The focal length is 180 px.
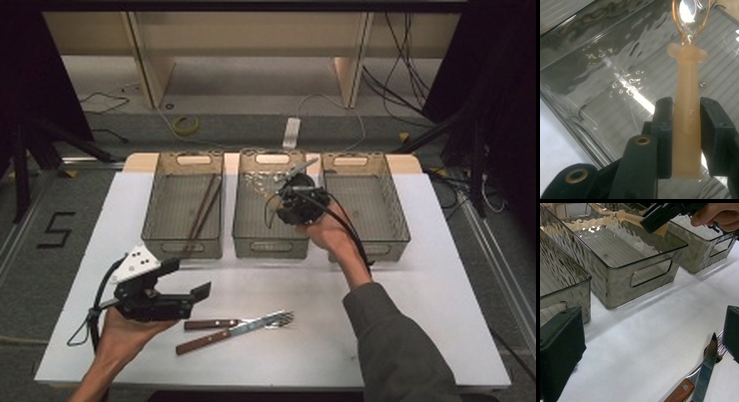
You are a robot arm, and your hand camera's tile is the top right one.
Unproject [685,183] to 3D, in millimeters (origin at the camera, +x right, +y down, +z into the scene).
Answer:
(45, 83, 171)

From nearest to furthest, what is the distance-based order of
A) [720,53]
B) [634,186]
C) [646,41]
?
[634,186], [646,41], [720,53]

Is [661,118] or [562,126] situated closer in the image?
[661,118]

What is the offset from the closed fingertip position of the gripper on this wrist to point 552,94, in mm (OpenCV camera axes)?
(-92, -11, 39)

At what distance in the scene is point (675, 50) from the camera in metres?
0.09

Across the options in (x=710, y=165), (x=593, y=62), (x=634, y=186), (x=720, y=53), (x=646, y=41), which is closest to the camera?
(x=634, y=186)

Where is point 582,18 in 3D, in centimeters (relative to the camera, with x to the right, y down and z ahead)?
(-4.9, -7.0, 16.6)

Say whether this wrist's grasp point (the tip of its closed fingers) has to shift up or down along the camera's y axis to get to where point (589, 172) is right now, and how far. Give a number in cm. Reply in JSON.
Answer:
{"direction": "down", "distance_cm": 1.7}

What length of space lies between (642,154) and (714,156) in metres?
0.03

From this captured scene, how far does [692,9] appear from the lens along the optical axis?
0.10m

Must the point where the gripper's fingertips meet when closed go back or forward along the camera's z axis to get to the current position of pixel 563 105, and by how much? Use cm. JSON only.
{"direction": "forward", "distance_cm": 5.0}

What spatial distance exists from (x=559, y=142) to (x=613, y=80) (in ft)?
0.28

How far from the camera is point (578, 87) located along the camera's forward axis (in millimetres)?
180

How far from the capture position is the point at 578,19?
6.48 inches

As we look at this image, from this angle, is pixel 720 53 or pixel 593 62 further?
pixel 720 53

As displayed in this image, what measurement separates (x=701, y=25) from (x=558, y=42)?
4.76 inches

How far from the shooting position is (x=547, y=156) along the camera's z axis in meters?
0.20

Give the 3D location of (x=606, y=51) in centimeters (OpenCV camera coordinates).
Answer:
(-2.9, -4.4, 17.2)

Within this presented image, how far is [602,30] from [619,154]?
12.5 cm

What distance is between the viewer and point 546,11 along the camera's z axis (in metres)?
0.27

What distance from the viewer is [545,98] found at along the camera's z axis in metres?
0.14

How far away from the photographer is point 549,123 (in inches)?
8.25

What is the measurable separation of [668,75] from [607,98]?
0.07 metres

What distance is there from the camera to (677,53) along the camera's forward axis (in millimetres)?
91

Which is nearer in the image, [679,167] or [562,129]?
[679,167]

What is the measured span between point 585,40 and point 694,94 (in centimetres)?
13.4

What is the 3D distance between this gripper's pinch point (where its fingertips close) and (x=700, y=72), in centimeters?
12.4
